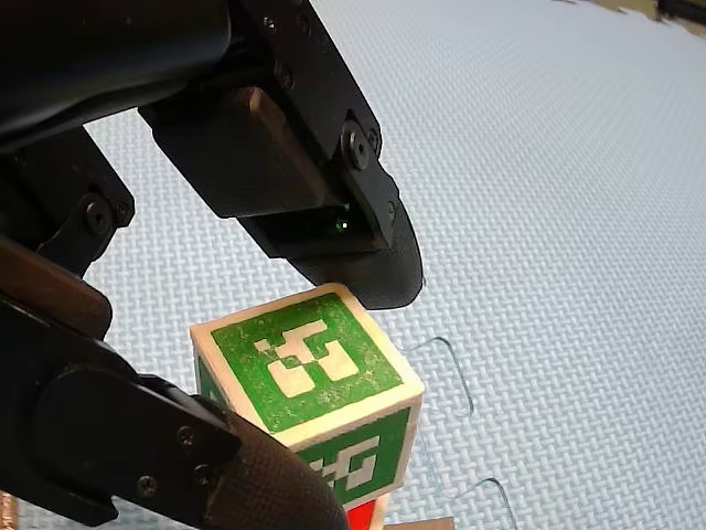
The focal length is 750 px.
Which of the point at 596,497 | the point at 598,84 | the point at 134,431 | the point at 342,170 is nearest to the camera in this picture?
the point at 134,431

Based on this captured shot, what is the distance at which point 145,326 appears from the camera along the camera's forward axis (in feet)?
0.781

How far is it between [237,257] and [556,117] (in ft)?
0.681

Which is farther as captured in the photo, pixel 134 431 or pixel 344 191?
pixel 344 191

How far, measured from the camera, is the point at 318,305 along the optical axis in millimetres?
146

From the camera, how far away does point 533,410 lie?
22.6 centimetres

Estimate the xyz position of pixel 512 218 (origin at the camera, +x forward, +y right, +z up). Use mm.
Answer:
(297, 87, 35)

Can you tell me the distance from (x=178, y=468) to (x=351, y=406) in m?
0.044

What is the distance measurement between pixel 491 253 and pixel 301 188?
0.174 metres

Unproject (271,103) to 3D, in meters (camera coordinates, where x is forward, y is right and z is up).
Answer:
(0.108, -0.004, 0.030)

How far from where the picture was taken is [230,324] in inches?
5.57

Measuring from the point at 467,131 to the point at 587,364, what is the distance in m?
0.147

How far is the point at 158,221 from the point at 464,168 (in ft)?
0.448

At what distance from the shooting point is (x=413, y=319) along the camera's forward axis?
25.1 cm

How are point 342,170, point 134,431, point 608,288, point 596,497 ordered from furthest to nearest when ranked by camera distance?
point 608,288, point 596,497, point 342,170, point 134,431

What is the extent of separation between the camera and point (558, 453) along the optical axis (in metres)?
0.214

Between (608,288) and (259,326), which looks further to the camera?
(608,288)

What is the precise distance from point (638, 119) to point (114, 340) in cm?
32.1

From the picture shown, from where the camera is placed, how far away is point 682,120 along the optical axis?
0.395 meters

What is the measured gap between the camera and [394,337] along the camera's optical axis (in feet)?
0.802

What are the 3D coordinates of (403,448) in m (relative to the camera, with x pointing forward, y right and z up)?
(0.140, 0.020, -0.028)

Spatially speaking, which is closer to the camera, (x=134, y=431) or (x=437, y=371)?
(x=134, y=431)

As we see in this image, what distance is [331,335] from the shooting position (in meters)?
0.141
